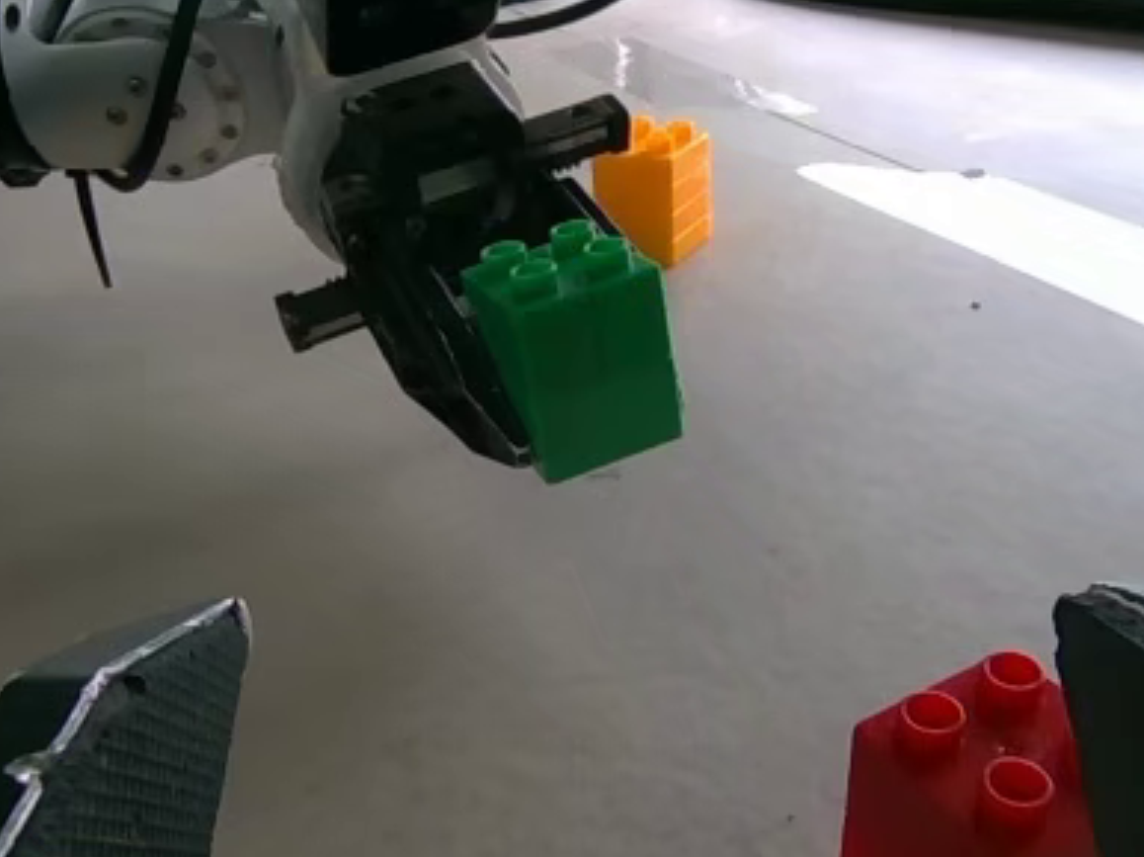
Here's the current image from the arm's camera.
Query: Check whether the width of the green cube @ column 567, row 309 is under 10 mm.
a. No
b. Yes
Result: a
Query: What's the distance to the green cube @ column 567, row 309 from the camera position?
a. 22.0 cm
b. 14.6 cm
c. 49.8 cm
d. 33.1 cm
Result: a
